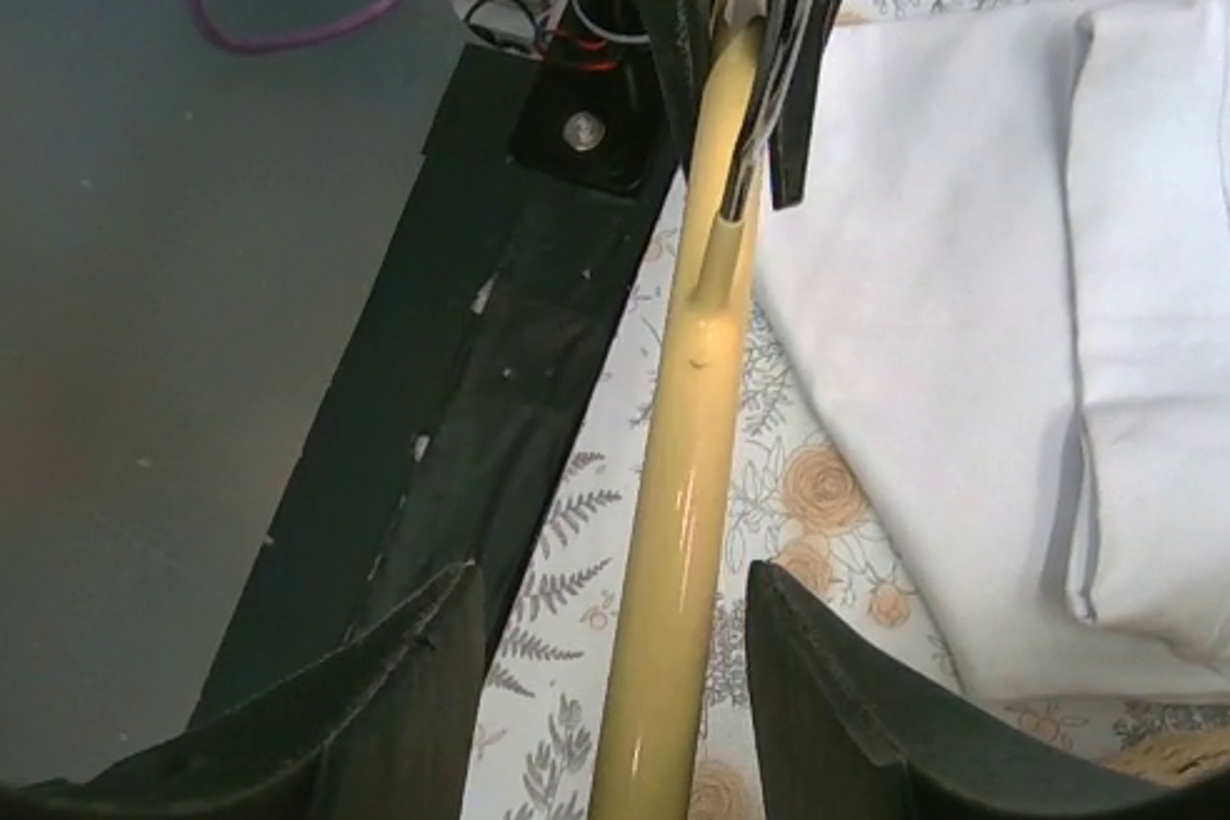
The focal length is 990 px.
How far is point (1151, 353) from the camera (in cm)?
42.1
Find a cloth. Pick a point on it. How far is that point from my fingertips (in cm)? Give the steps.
Where the fingertips would meet: at (614, 587), depth ≈ 14.9 cm
Cloth: at (1041, 301), depth ≈ 43.9 cm
Forward = object depth - fingertip depth = 43.9 - 14.9 = 29.0 cm
Right of the fingertips ≈ 18.9 cm
Down from the fingertips ≈ -9.1 cm
Straight-line distance = √(forward² + right² + down²) = √(29.0² + 18.9² + (-9.1)²) = 35.8 cm
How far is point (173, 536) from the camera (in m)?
0.465
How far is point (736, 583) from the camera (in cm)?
43.2
